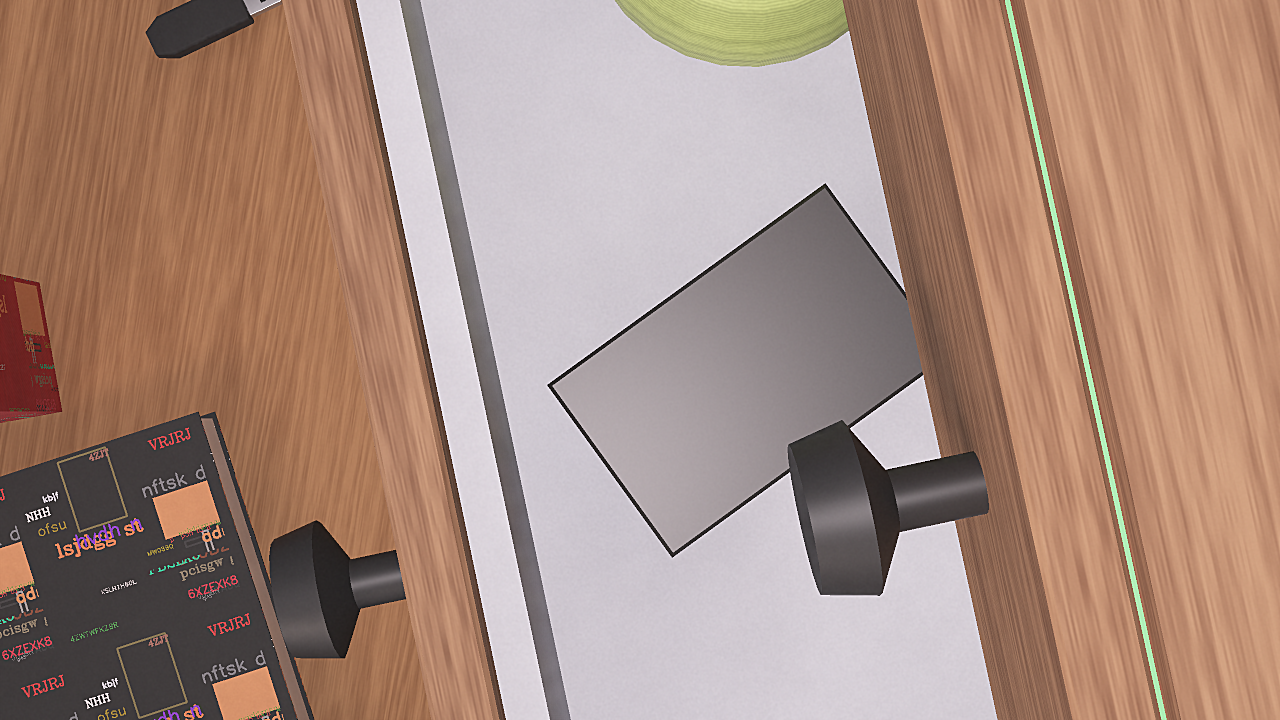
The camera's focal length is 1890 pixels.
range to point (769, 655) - 40.7 cm.
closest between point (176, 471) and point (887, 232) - Point (887, 232).
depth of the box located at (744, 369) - 37.8 cm.
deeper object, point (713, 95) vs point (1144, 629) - Point (713, 95).
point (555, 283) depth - 40.9 cm.
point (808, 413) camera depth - 37.7 cm.
